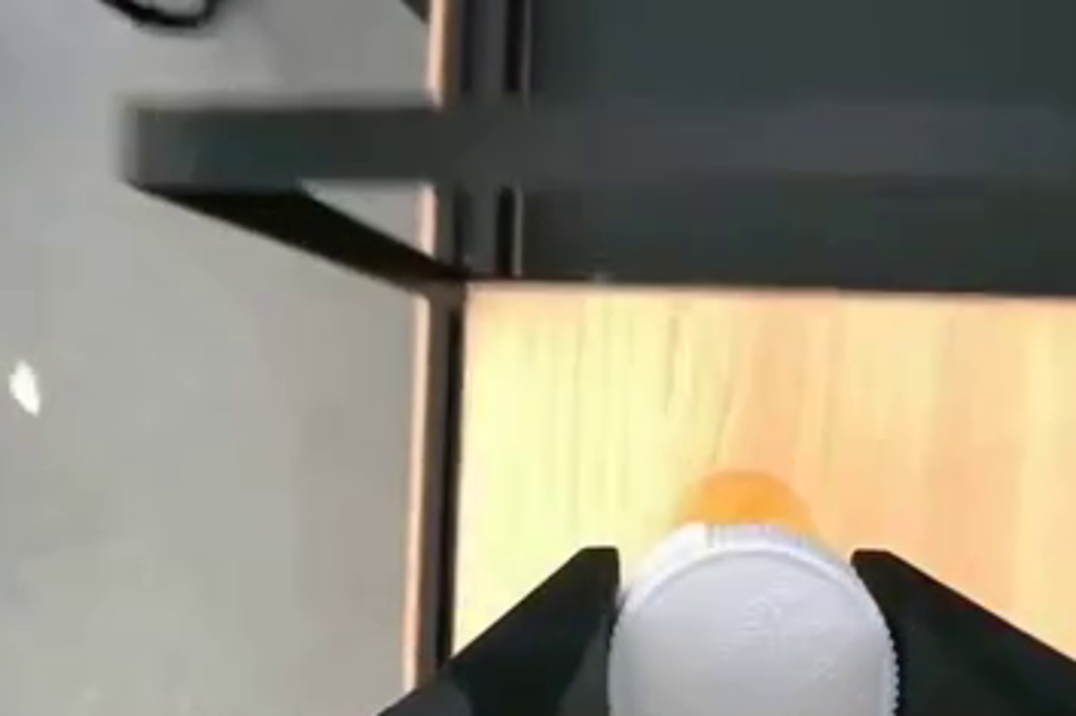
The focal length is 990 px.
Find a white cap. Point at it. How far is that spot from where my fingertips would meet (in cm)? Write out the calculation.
Where the fingertips would meet: at (743, 610), depth: about 11.0 cm
White cap: at (754, 680), depth: about 8.4 cm
Forward = object depth - fingertip depth = 8.4 - 11.0 = -2.6 cm
Right of the fingertips: about -0.1 cm
Down from the fingertips: about 0.2 cm
Total distance = sqrt(forward^2 + right^2 + down^2) = sqrt((-2.6)^2 + (-0.1)^2 + 0.2^2) = 2.6 cm
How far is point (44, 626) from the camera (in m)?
1.287
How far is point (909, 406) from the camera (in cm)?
23.5
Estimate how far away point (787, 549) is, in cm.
8.5
